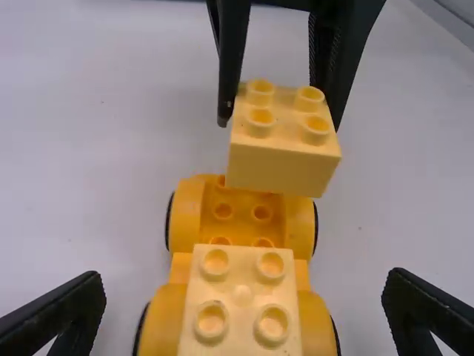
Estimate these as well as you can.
distance from camera to the pale yellow studded block at pixel (x=242, y=313) in m? 0.079
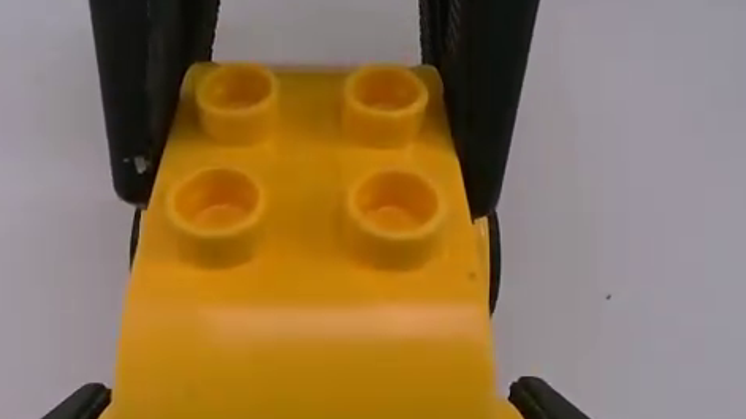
distance from camera to the yellow block at pixel (x=304, y=415) in m? 0.057
